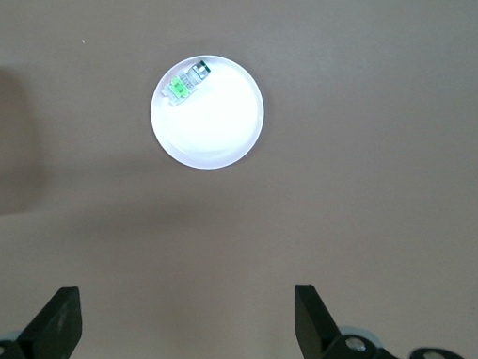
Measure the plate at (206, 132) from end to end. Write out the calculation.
Physical size: about 18.4 cm
Edges: (207, 56), (207, 169)
Size in the image = 169 - 56 = 113 px
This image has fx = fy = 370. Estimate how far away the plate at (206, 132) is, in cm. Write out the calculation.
Depth = focal length * physical size / size in the image = 370 * 18.4 / 113 = 60.2 cm
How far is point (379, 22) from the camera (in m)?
0.579
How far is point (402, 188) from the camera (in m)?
0.619
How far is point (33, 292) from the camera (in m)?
0.681
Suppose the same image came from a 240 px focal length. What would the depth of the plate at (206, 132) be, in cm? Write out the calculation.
Depth = focal length * physical size / size in the image = 240 * 18.4 / 113 = 39.1 cm
